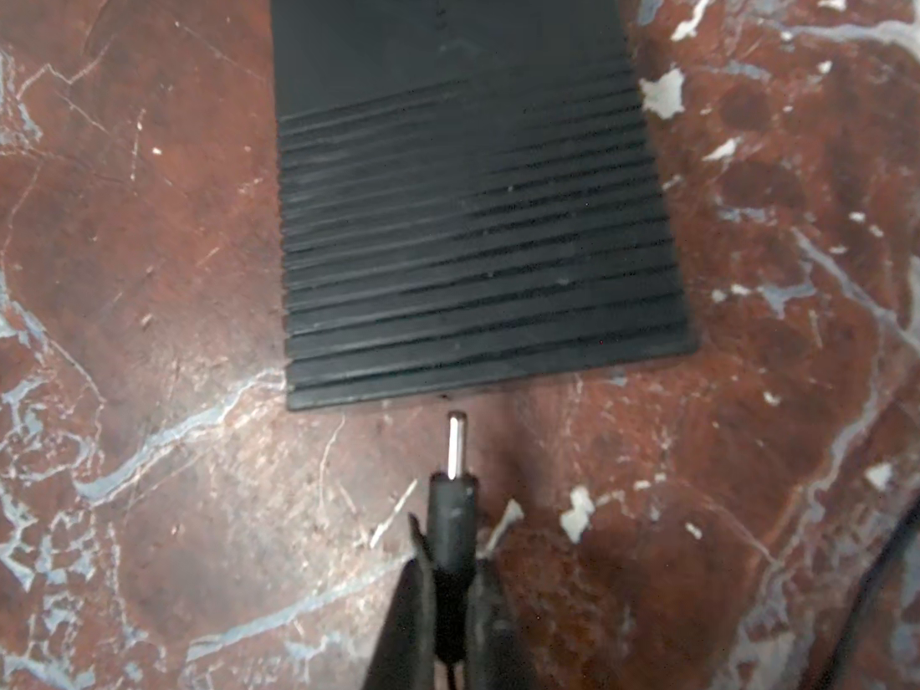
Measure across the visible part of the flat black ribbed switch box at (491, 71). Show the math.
Actual size ≈ 6.5 cm
Opposite edges: (274, 82), (630, 65)
Size in the image = sqrt((630 - 274)^2 + (82 - 65)^2) = 356 px
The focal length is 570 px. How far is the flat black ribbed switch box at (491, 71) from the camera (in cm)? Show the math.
Depth = focal length * actual size / size in the image = 570 * 6.5 / 356 = 10.4 cm
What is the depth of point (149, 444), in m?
0.126
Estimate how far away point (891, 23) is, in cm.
11.4
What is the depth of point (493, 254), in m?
0.092
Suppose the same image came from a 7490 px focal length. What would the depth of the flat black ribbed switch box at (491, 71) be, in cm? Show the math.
Depth = focal length * actual size / size in the image = 7490 * 6.5 / 356 = 136.8 cm
